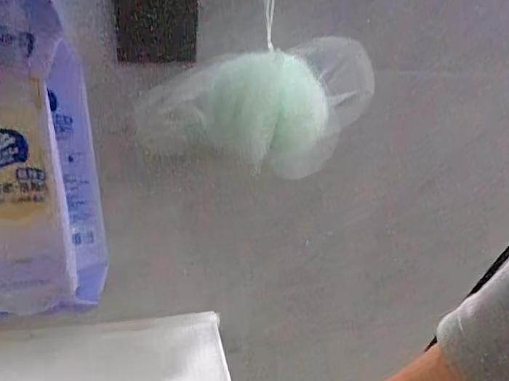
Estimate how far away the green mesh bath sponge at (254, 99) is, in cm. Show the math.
Edge pixels: (138, 135), (374, 90)
True span ~ 26.6 cm
Span in pixels = sqrt((374 - 138)**2 + (135 - 90)**2) = 240 px
Focal length ~ 540 px
Distance from the camera = focal length * true span / span in pixels = 540 * 26.6 / 240 = 59.9 cm
